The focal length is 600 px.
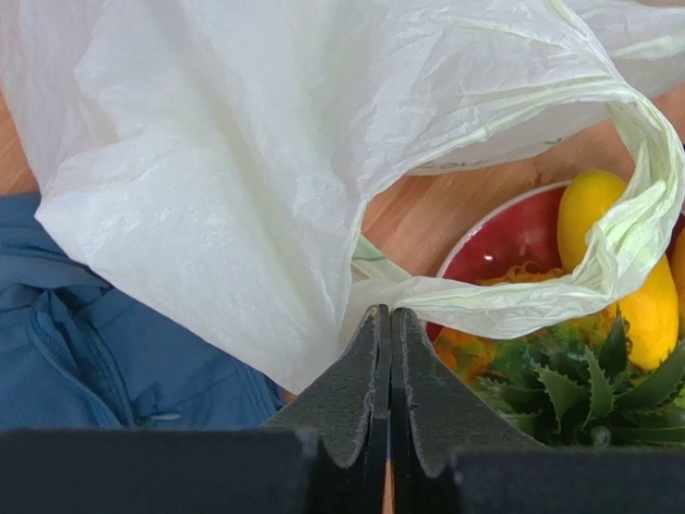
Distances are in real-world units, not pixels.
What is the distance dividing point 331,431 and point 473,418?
0.066 feet

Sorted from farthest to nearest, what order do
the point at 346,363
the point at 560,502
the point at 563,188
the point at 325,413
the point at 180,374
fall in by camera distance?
the point at 563,188, the point at 180,374, the point at 346,363, the point at 325,413, the point at 560,502

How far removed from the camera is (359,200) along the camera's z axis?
155 millimetres

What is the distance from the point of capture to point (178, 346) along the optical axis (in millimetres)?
331

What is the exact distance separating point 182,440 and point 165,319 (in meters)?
0.309

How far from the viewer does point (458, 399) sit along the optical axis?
9.0 centimetres

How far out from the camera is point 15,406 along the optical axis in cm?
29.8

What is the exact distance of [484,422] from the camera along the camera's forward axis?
0.267ft

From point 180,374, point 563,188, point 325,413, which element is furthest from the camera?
point 563,188

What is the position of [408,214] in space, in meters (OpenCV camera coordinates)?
(0.042, -0.027, 0.378)

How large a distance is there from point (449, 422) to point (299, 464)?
5.1cm

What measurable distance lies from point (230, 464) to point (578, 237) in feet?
1.098

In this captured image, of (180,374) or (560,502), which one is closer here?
(560,502)

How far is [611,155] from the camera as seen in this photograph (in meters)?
0.384

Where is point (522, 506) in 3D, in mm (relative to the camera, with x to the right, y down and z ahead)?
(9, 13, 31)

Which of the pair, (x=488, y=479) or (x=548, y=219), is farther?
(x=548, y=219)

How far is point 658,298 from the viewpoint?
1.018 feet

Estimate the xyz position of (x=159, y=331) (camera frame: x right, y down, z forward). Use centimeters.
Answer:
(-9.7, 4.0, 33.0)

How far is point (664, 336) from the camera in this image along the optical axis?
0.316 meters

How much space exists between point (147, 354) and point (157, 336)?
0.010 m

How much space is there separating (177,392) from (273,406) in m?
0.052

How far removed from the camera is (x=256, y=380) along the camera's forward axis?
1.079ft
